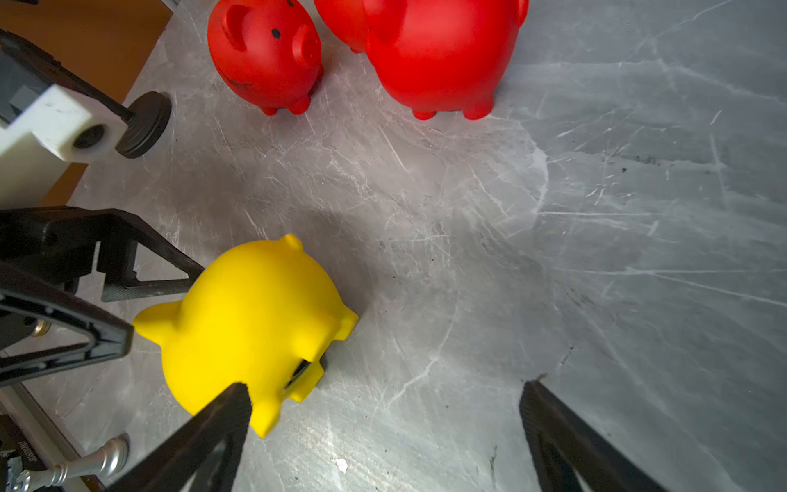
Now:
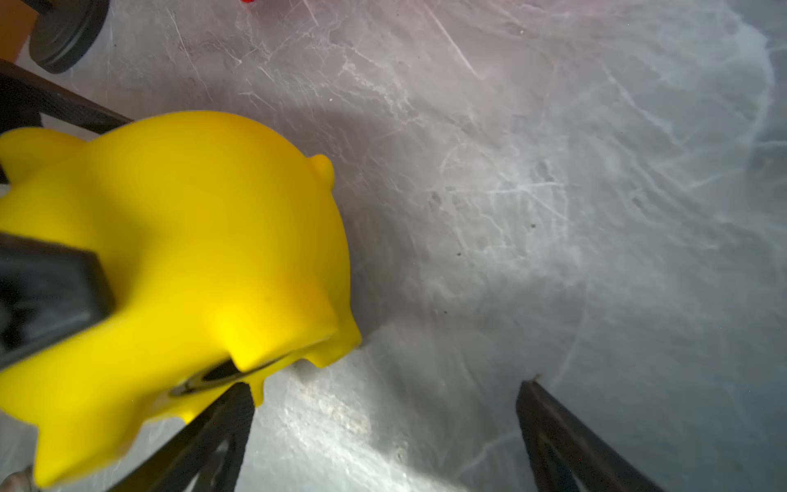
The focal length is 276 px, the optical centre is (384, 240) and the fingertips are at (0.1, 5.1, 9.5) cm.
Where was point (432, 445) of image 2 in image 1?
[377, 388]
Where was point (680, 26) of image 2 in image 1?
[508, 147]
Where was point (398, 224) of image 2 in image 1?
[361, 260]
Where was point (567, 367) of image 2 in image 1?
[447, 337]
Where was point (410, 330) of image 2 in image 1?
[367, 323]
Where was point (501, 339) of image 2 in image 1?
[414, 324]
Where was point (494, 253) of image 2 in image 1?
[412, 276]
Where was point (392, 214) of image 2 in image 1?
[357, 254]
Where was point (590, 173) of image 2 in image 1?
[462, 229]
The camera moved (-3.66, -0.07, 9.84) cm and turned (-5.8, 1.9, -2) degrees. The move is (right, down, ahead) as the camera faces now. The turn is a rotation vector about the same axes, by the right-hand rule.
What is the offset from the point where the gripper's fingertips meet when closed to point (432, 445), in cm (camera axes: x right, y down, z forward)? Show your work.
Match in image 1: (377, 388)
Lens distortion: small
With the camera's turn undone = (377, 388) rotated by (5.8, -1.9, 2) degrees = (364, 354)
Disparity in y = 354 − 445 = -91 px
Pixels from centre = 354 − 240 = 114 px
Depth = (focal length × move down − pixels from centre × move ahead) / disparity = (276 × (-0.07) − 114 × 9.84) / (-91) = (-19.32 − 1121.76) / (-91) = -1141.08 / (-91) = 12.5 cm
Right of the camera ≈ 2.2 cm
Down from the camera ≈ 8.7 cm
Offset = (right, down, depth) − fingertips = (2.2, 8.7, 12.5) − (0.1, 5.1, 9.5) = (2.1, 3.6, 3.0) cm
If I closed now, would that point be between the fingertips? no
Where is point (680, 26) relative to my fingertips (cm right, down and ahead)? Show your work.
Match in image 1: (508, 147)
Lens distortion: small
With the camera's turn undone = (508, 147) rotated by (5.8, -1.9, 2) degrees = (506, 121)
Disparity in x = 506 − 680 = -174 px
Pixels from centre = 506 − 384 = 122 px
Depth = (focal length × move right − pixels from centre × move ahead) / disparity = (276 × (-3.66) − 122 × 9.84) / (-174) = (-1010.16 − 1200.48) / (-174) = -2210.64 / (-174) = 12.7 cm
Right of the camera ≈ 13.6 cm
Down from the camera ≈ -9.2 cm
Offset = (right, down, depth) − fingertips = (13.6, -9.2, 12.7) − (0.1, 5.1, 9.5) = (13.5, -14.3, 3.2) cm
If I closed now, would that point be between the fingertips? no
